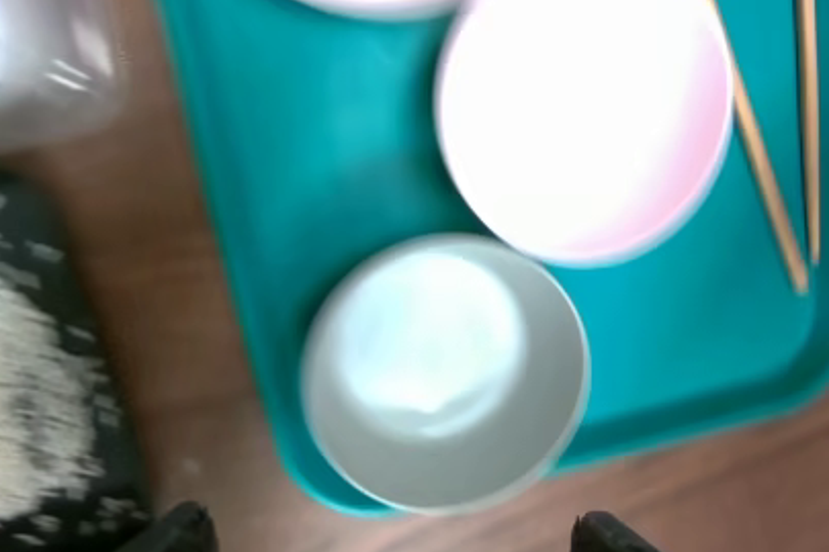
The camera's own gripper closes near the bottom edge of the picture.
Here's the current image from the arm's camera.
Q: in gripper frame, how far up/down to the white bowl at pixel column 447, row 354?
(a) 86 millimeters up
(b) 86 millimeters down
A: (b) 86 millimeters down
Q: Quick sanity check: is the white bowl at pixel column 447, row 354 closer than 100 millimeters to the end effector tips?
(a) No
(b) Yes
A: (a) No
